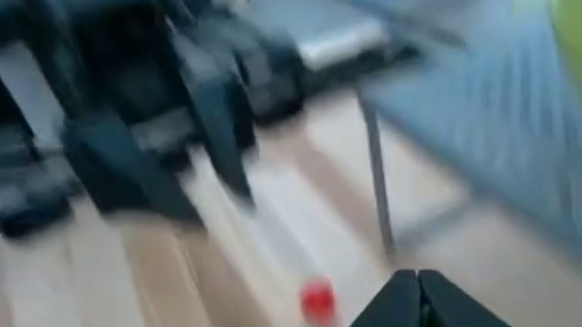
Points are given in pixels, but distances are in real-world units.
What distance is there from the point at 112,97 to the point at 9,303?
0.26m

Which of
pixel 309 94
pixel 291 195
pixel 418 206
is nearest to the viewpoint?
pixel 418 206

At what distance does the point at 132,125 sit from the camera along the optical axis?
28.7 cm

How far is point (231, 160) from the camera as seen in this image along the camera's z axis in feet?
0.84

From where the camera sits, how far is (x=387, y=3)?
3.53 metres

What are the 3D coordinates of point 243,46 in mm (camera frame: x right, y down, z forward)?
(-25, -65, 297)

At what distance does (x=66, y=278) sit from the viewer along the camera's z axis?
1.489 ft

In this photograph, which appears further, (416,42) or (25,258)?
(416,42)

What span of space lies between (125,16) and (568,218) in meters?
0.23

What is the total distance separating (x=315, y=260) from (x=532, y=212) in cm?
22.3

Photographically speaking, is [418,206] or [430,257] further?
[418,206]

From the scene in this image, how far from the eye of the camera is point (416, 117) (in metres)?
0.28

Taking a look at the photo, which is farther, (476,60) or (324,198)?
(324,198)

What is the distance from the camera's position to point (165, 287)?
41.5cm

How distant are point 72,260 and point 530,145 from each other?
403 millimetres

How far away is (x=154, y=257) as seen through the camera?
1.482ft

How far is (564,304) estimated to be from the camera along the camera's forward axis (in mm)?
307

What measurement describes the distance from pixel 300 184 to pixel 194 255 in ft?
0.39

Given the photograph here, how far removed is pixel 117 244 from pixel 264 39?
0.27 m

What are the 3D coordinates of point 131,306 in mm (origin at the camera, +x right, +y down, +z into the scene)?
(-123, 112, 407)

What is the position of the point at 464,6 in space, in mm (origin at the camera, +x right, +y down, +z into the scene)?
(1122, -1012, 3192)

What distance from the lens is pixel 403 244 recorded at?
1.283 ft

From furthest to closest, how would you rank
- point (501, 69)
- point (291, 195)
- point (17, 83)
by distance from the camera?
point (17, 83) → point (291, 195) → point (501, 69)
